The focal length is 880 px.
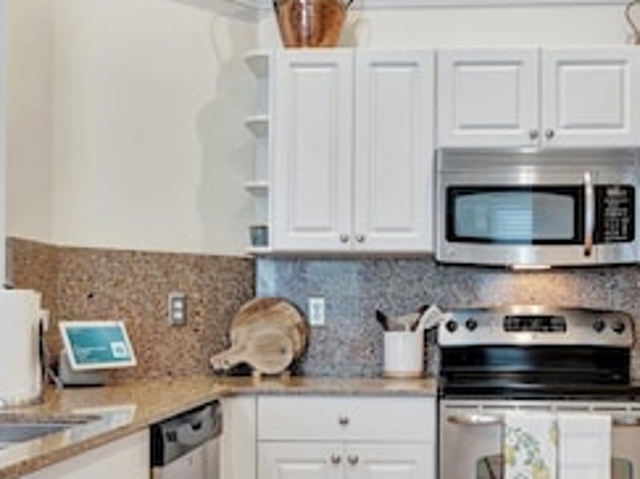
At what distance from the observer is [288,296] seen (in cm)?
354

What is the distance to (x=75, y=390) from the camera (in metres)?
2.84

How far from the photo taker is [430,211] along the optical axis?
10.4 feet

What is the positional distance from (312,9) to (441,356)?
1.35 metres

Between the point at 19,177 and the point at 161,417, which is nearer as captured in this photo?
the point at 161,417

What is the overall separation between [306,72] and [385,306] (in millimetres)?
932

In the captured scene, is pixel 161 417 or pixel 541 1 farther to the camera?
pixel 541 1

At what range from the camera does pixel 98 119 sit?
11.0 feet

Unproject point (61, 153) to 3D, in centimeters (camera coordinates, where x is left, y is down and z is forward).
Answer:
(91, -29, 328)

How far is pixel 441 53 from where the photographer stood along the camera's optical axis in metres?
3.21

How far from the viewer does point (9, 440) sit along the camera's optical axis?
204 centimetres

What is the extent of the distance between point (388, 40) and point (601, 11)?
83cm

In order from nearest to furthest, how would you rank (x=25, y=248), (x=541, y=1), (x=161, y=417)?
(x=161, y=417) < (x=25, y=248) < (x=541, y=1)

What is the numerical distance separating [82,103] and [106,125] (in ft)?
0.35

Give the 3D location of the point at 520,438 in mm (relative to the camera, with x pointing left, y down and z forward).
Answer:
(-634, 629, 2691)

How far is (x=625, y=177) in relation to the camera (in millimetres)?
3089

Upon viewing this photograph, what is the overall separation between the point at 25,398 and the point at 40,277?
2.14 feet

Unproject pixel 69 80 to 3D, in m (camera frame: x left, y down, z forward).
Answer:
(0.88, -0.55, 3.31)

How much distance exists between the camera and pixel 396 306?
347cm

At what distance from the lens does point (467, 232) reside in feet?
10.3

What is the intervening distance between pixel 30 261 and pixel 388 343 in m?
1.29

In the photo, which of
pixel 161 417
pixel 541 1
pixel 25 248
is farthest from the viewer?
pixel 541 1
